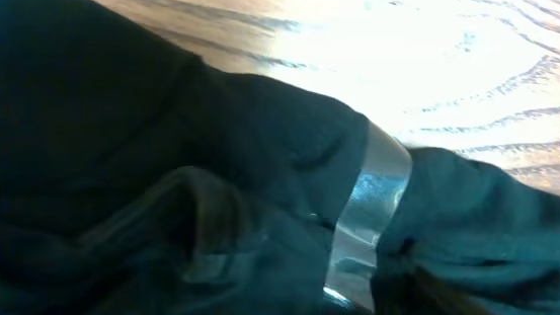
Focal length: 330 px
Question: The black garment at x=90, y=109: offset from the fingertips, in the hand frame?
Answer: Left: 5.2 cm, then up: 4.4 cm, then forward: 1.9 cm.

